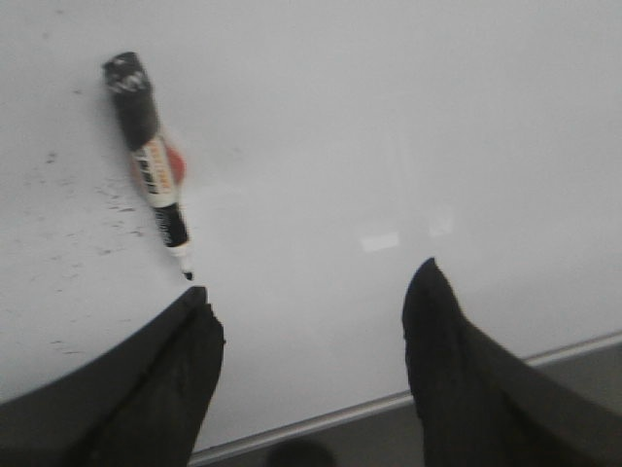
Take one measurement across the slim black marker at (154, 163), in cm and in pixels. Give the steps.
Physical size: about 13.7 cm
Opposite edges: (118, 55), (192, 277)
Size in the image = sqrt((192 - 118)^2 + (277 - 55)^2) = 234 px
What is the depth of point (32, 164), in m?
0.267
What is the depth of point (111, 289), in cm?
31.6
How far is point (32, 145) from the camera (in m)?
0.263
